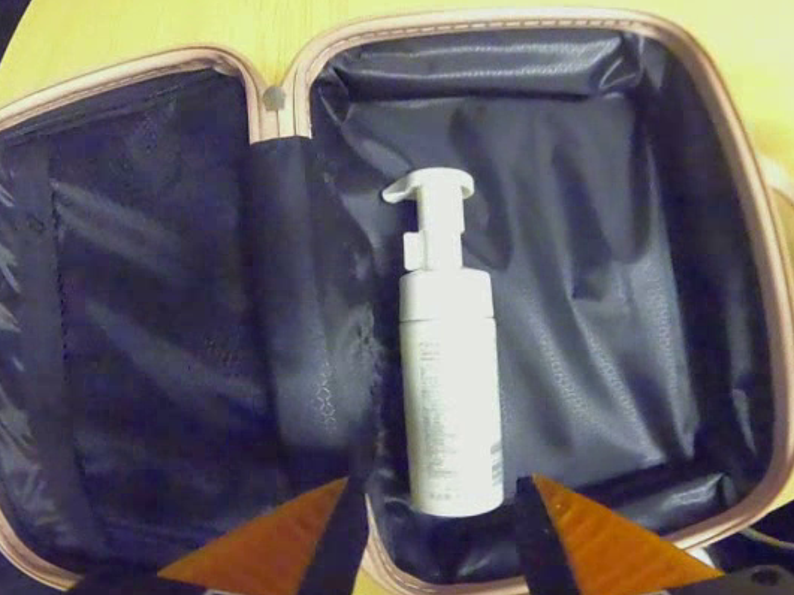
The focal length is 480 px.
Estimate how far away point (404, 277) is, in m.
0.223
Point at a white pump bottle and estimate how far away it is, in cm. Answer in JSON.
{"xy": [447, 328], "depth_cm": 21.2}
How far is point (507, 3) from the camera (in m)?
0.300
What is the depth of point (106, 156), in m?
0.205
